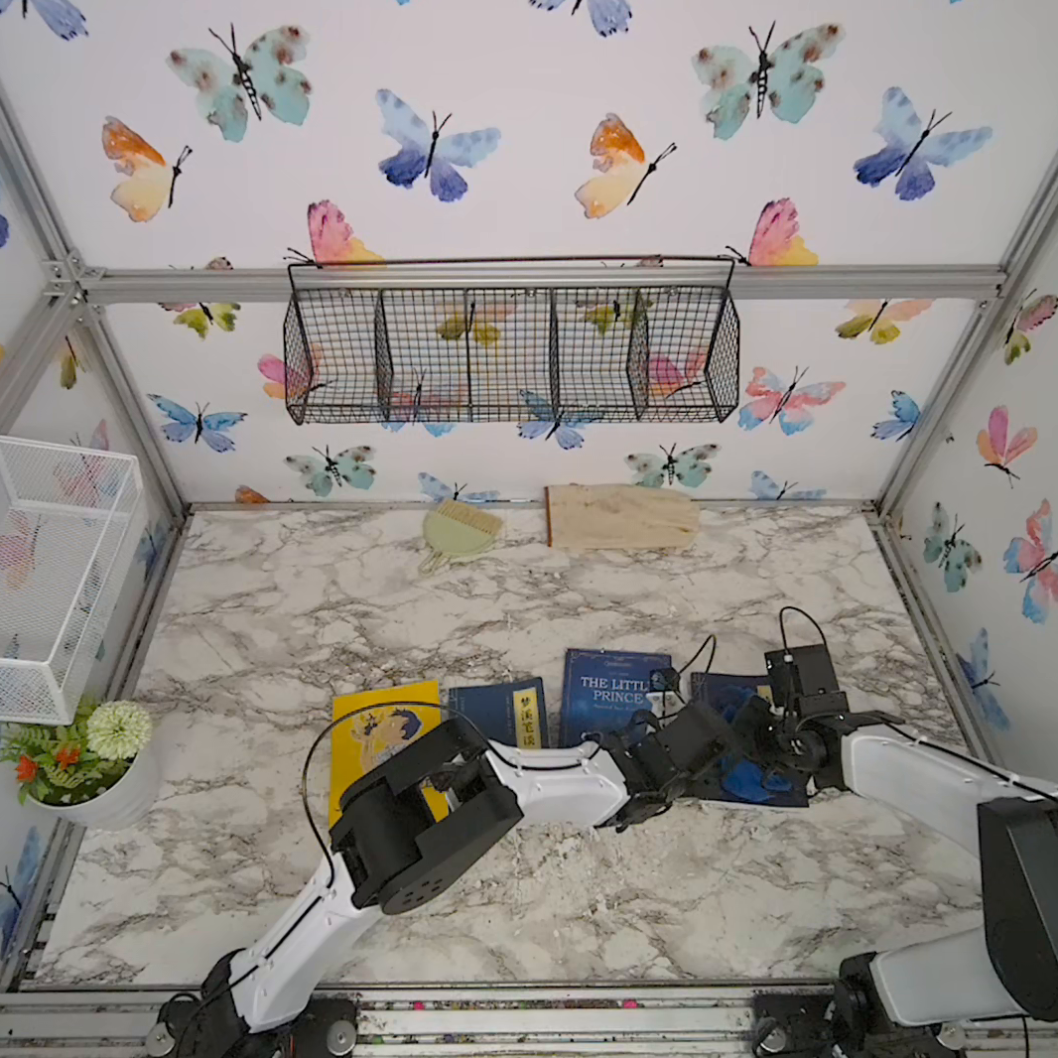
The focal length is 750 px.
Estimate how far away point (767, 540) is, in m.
1.192
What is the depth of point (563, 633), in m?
1.085
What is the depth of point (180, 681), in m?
1.026
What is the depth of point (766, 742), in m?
0.822
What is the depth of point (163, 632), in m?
1.079
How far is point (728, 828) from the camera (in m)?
0.897
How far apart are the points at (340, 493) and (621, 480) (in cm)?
47.0
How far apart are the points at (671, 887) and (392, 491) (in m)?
0.741
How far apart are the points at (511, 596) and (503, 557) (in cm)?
7.8
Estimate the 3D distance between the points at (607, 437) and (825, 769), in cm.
64.8
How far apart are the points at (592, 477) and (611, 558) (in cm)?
15.2
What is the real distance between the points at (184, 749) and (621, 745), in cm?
57.2
